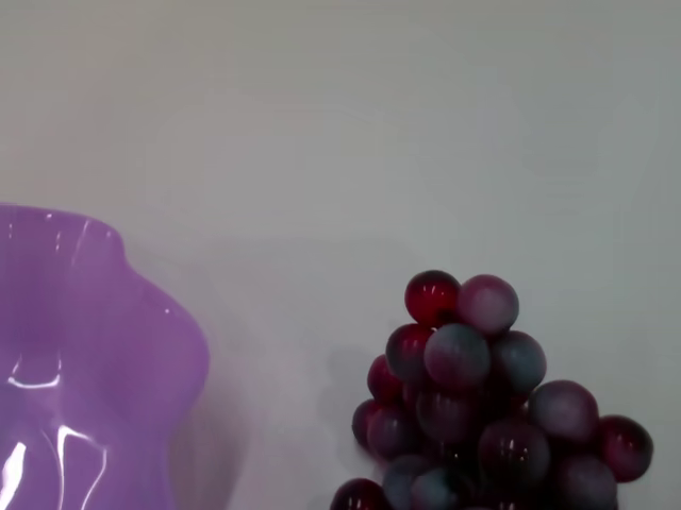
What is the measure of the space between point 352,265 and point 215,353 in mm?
73

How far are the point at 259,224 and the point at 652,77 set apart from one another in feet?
0.807

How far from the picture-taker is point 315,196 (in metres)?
0.328

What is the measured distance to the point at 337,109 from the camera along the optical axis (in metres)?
0.376

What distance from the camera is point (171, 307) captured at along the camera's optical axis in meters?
0.226

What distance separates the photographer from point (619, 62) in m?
0.390

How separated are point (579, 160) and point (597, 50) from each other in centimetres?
10.8

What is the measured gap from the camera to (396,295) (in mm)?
280

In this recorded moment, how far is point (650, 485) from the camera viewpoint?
22.0 cm

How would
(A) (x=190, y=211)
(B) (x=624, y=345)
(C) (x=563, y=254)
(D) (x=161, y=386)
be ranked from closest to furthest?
(D) (x=161, y=386) < (B) (x=624, y=345) < (C) (x=563, y=254) < (A) (x=190, y=211)

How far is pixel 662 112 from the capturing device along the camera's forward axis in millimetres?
356

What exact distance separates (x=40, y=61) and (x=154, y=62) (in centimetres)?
7.9

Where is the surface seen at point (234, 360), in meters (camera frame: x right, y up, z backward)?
(-0.046, -0.043, -0.264)

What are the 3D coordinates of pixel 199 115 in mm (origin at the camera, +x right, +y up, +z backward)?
(-87, 83, -381)

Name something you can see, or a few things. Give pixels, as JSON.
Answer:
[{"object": "grapes", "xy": [479, 404]}]

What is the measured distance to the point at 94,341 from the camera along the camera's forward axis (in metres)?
0.250

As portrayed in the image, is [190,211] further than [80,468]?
Yes

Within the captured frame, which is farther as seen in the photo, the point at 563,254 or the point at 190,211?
the point at 190,211
